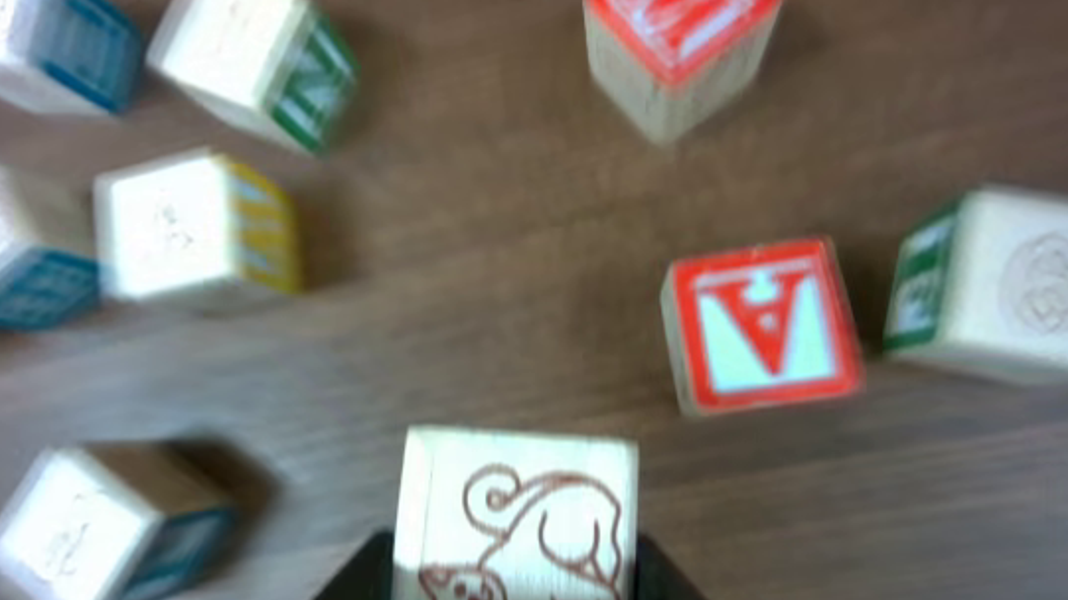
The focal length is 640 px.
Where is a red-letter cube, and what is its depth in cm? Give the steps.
Pixel: (759, 318)
Endpoints: (745, 249), (773, 402)
Size in the image = sqrt((773 - 745)^2 + (402 - 249)^2) = 156 px
True size: about 3.0 cm
Depth = focal length * true size / size in the image = 640 * 3.0 / 156 = 12.3 cm
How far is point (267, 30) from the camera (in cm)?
14.9
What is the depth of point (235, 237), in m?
0.14
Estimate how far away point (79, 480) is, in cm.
14.0
